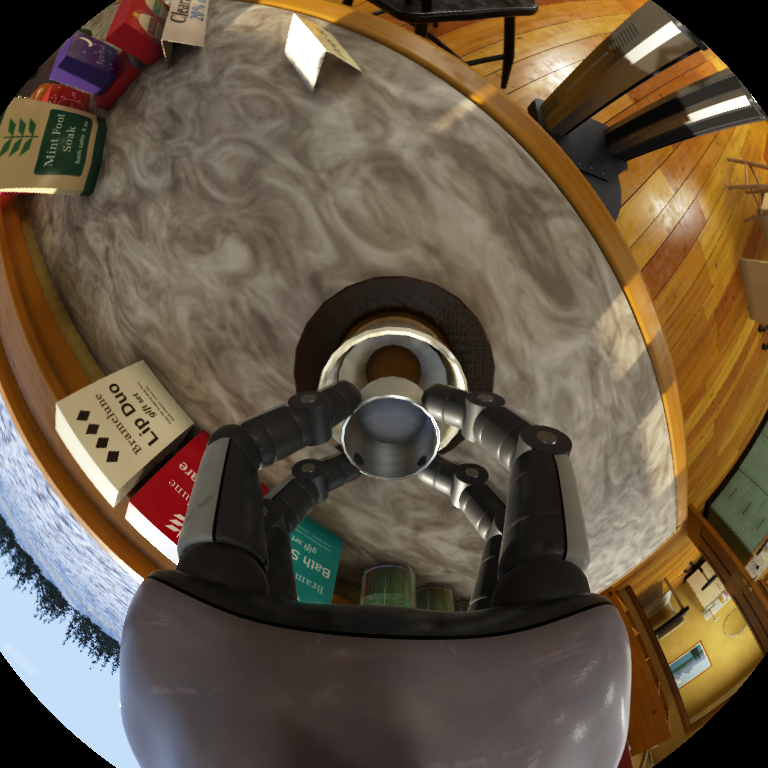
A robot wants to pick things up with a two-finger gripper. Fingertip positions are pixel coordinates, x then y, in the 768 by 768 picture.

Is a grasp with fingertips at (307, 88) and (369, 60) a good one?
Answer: No

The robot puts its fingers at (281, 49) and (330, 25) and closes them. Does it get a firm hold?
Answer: Yes

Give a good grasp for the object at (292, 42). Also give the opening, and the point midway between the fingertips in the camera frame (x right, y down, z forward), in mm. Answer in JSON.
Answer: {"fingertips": [[279, 63], [350, 33]], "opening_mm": 75, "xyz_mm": [-66, -322, 120]}

